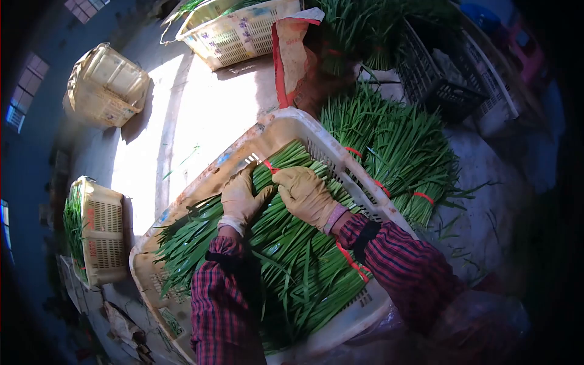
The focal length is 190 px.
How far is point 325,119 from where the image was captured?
2.224ft

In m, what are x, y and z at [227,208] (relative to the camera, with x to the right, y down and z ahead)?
(-0.127, 0.066, 0.393)

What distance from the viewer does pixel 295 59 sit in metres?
0.537

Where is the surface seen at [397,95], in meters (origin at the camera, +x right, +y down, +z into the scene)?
(0.540, -0.402, 0.722)

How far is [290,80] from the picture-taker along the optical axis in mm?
594

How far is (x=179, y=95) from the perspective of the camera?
98.5 centimetres

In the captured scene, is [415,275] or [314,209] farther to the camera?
[314,209]

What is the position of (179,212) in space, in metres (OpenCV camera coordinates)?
(-0.258, 0.083, 0.399)

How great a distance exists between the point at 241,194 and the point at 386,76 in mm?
885

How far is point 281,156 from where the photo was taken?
17.45 inches

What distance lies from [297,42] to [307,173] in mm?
454

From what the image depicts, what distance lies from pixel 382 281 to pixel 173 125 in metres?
1.174

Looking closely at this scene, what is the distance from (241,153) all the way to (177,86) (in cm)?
107.0

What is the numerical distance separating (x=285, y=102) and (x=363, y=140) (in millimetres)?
303

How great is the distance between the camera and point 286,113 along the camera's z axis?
382 millimetres

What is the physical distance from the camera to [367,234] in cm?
28.5

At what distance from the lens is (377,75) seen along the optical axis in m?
0.744

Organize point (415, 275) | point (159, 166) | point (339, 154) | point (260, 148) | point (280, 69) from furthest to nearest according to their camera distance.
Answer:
point (159, 166) → point (280, 69) → point (260, 148) → point (339, 154) → point (415, 275)

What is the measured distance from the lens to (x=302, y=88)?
75.9 centimetres

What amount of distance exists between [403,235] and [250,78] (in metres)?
0.990

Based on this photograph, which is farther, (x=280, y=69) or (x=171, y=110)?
(x=171, y=110)

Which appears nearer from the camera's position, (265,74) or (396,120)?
(396,120)

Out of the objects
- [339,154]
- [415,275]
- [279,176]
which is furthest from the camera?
[279,176]
